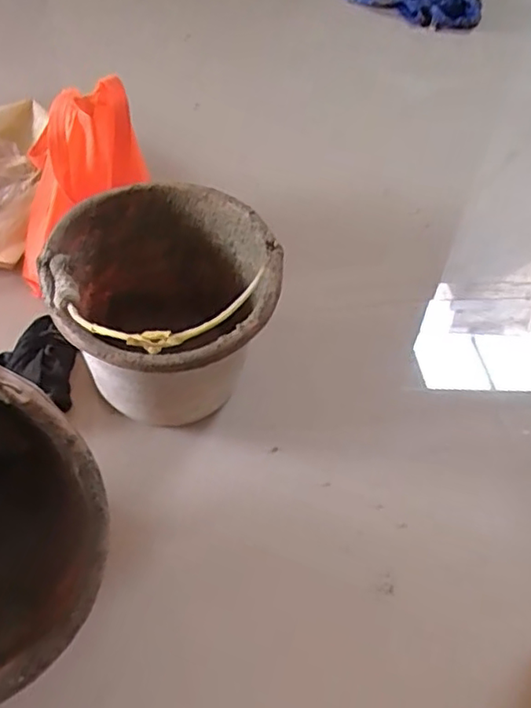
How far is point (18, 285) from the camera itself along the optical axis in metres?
0.866

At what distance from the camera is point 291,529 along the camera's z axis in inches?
26.74

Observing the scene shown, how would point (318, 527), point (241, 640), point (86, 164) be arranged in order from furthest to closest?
point (86, 164) > point (318, 527) > point (241, 640)

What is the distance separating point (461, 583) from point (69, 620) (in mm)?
397

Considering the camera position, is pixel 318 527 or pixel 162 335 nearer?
pixel 162 335

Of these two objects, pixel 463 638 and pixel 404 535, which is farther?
pixel 404 535

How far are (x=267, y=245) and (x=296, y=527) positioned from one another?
30.5cm

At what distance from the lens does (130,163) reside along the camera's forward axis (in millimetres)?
814

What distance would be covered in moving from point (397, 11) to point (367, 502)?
145.2cm

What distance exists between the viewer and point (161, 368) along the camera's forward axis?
0.584m

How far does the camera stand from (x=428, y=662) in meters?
0.614

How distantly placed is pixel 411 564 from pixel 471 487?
10.7 centimetres

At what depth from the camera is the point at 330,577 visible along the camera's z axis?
64.8 cm

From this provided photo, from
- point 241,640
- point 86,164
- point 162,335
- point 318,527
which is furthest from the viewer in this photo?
point 86,164

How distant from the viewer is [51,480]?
629 mm

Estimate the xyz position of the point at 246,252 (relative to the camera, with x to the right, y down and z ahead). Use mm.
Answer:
(-24, -122, 741)

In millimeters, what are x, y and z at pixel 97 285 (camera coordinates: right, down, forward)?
(-218, -89, 784)

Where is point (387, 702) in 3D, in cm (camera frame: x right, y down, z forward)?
(10.7, 31.1, 59.5)

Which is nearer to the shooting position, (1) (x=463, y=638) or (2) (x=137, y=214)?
(1) (x=463, y=638)

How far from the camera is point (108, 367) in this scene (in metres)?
0.638

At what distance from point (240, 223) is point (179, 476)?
30.7 cm

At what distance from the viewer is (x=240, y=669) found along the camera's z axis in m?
0.608

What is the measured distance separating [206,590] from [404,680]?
0.199 metres
